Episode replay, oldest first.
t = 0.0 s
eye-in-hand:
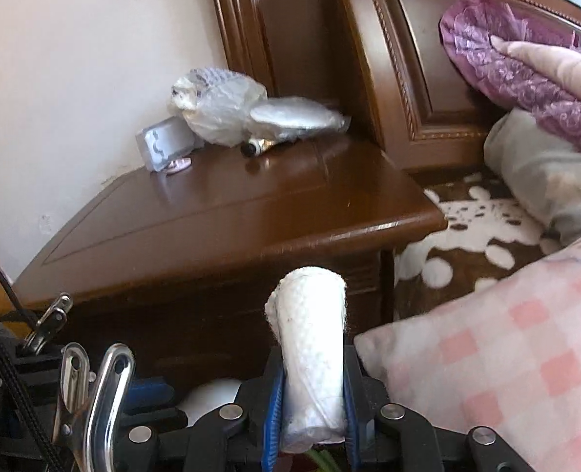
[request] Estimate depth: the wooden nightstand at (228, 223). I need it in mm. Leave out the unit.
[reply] 209
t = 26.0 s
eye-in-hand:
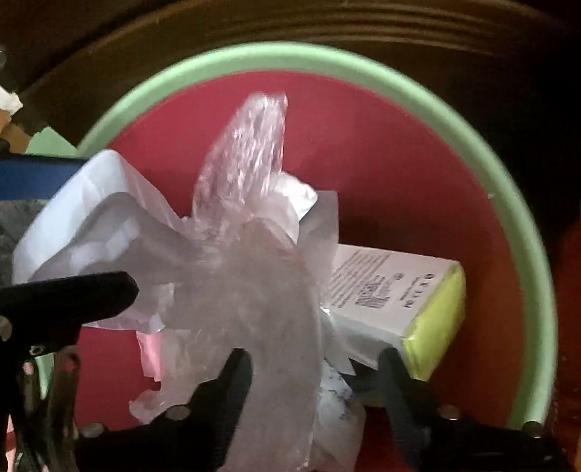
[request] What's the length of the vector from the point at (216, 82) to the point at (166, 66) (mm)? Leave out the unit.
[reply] 45
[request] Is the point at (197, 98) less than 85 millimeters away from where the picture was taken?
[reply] no
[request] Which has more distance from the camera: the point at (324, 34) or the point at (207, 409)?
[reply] point at (324, 34)
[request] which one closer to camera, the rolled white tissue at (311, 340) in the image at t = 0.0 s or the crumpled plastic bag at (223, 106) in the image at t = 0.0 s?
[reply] rolled white tissue
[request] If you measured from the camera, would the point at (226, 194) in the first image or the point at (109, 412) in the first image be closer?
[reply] point at (109, 412) in the first image
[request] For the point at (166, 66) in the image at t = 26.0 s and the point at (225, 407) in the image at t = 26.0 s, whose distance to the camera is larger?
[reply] point at (166, 66) in the image at t = 26.0 s
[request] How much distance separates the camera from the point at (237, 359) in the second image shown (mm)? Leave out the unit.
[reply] 106
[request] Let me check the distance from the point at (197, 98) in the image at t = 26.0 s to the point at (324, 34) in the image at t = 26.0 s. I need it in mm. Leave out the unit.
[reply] 76
